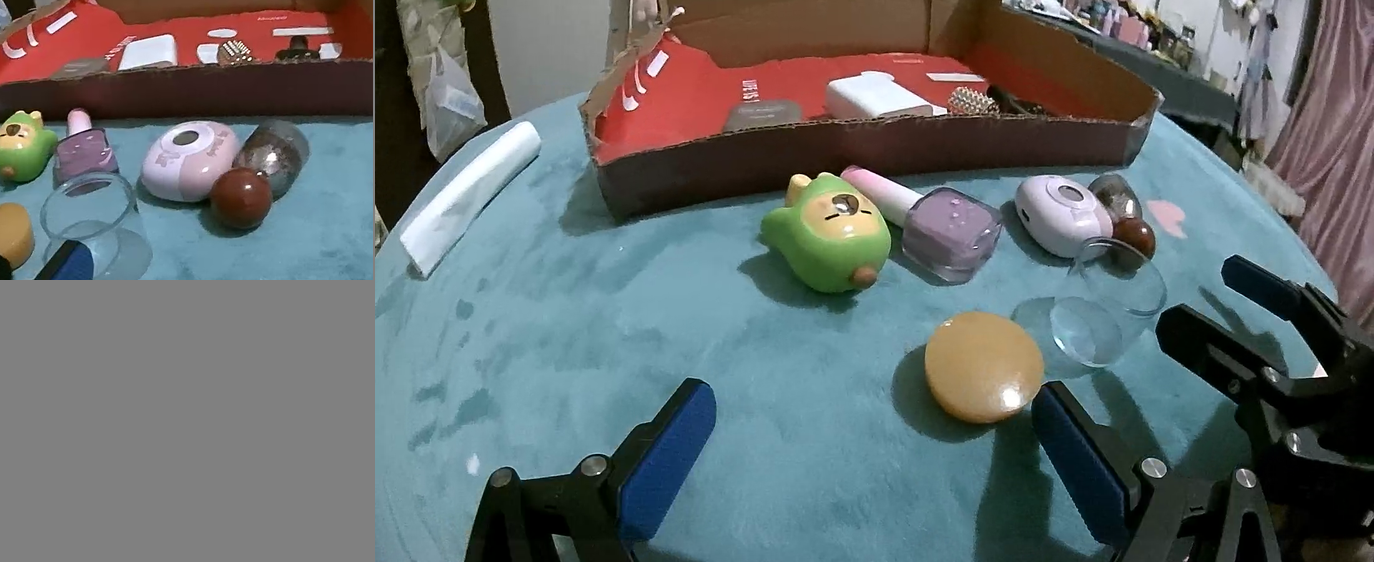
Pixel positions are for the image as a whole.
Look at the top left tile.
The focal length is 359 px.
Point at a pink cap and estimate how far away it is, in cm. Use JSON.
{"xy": [79, 121], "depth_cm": 21.6}
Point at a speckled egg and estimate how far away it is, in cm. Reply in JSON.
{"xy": [276, 153], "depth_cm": 16.0}
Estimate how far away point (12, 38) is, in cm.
29.8
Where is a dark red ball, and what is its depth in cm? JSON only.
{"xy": [241, 200], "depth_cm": 14.2}
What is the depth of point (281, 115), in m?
0.227
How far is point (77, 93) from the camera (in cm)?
22.6
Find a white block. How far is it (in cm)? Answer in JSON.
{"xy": [150, 53], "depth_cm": 26.5}
